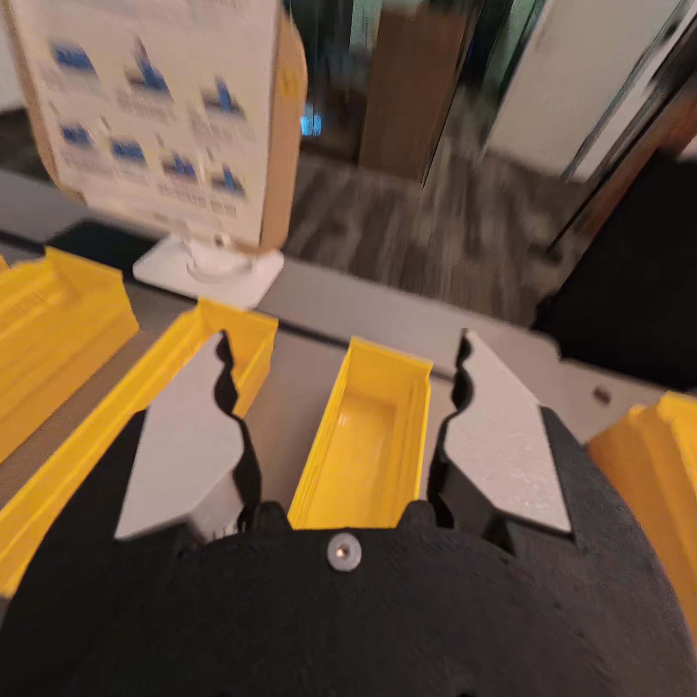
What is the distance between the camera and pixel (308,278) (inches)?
22.3 in

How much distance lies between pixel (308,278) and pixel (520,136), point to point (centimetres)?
391.5 cm

